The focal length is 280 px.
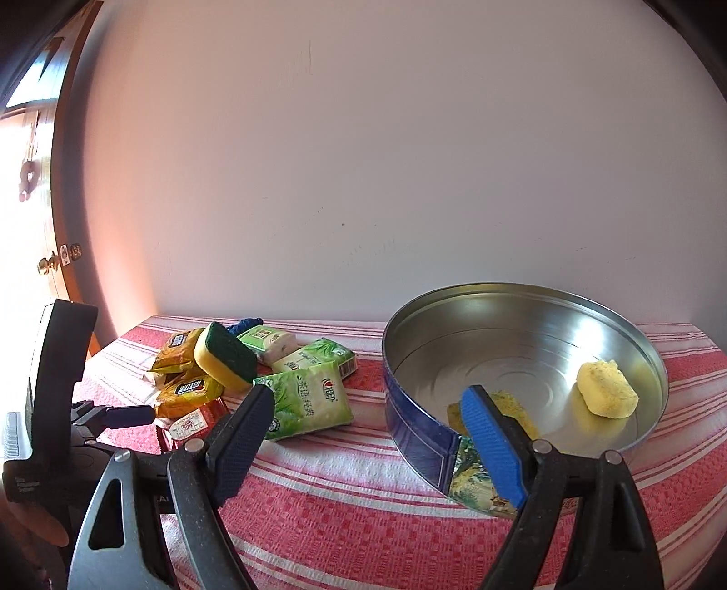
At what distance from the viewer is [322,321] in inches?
16.34

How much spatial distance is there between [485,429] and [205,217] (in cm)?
48.4

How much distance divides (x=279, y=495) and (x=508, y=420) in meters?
0.161

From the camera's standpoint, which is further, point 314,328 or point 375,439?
point 314,328

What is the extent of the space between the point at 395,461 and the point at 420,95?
38.5 cm

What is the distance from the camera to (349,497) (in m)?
0.158

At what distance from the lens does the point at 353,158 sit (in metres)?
0.317

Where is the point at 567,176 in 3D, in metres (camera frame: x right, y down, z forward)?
(0.258, -0.174, 0.257)

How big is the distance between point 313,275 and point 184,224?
273 mm

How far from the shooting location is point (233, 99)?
30.0 centimetres

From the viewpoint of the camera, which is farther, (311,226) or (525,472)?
(311,226)

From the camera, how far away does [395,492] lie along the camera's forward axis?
0.160 meters

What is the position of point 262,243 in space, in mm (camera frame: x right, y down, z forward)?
(-155, -105, 397)

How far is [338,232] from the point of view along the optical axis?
0.365 m

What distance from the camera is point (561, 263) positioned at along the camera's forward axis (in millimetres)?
308

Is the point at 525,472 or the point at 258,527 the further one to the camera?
the point at 258,527

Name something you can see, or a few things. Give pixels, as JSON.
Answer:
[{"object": "yellow sponge", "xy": [607, 392]}]

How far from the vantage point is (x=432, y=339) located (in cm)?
29.9
